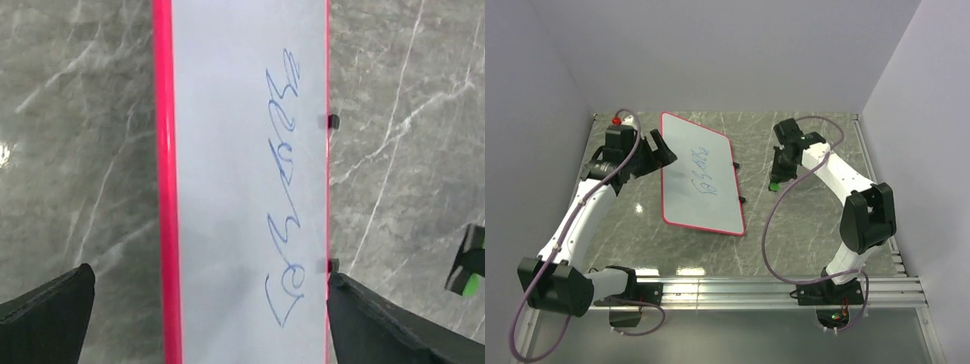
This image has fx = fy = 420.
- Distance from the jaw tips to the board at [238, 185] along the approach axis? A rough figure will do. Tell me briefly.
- About 7 cm.
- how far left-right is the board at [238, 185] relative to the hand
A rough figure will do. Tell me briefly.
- Close to 1 cm right.
